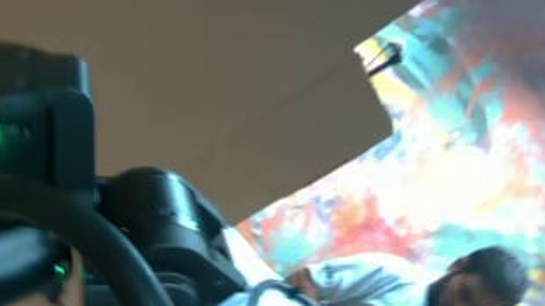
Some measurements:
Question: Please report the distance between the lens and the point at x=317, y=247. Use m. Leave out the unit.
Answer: 2.564

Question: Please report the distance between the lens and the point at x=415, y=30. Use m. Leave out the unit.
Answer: 2.347

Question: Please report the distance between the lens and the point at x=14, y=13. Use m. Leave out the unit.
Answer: 0.828

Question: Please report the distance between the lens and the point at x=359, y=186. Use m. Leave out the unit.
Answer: 2.509

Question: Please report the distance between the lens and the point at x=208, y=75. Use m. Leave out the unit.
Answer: 0.884

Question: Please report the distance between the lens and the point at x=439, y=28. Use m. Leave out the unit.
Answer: 2.352

